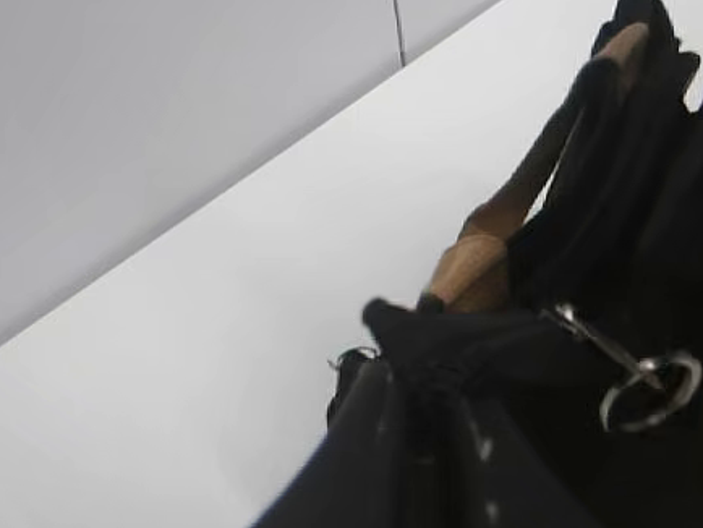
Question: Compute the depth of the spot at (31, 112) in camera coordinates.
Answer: Around 43.0 centimeters.

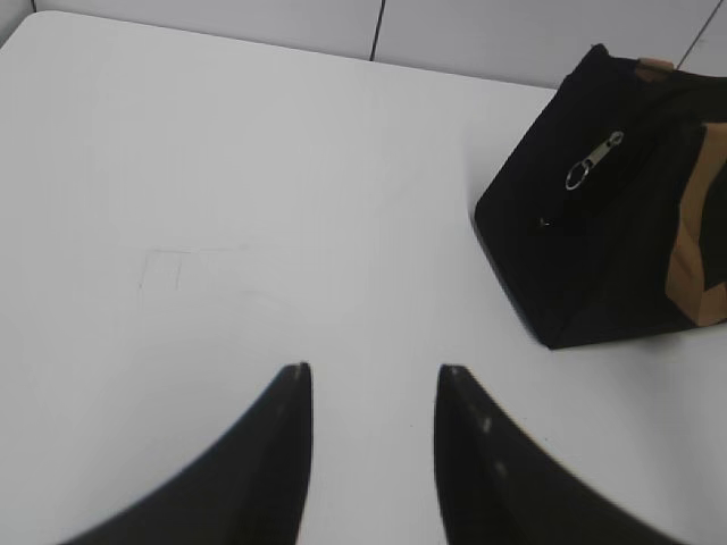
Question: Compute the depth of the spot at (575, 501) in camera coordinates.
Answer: Around 7.1 centimeters.

